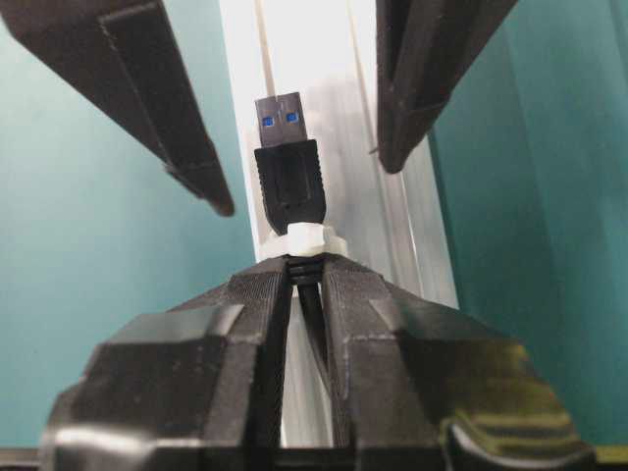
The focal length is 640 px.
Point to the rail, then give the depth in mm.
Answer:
[324,59], 219 mm

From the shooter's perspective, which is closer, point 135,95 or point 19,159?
point 135,95

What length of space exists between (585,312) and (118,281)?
164 millimetres

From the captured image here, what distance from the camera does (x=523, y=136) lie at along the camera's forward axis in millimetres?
234

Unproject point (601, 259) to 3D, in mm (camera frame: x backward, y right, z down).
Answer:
(-227, 104, 5)

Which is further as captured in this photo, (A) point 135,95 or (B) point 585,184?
(B) point 585,184

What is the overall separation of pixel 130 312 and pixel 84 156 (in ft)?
0.191

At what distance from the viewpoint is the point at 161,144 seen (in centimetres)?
12.4

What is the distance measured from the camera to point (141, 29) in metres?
0.097

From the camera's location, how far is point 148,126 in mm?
118

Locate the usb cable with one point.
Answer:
(287, 181)

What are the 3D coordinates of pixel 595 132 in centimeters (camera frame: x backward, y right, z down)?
(-23.4, 10.5, -4.1)

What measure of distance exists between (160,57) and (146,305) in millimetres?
132

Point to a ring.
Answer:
[309,238]

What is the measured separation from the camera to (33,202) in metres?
0.224

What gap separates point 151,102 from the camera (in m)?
0.112

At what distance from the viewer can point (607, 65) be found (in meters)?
0.238

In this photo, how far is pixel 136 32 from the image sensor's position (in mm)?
97

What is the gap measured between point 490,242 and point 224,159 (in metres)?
0.099
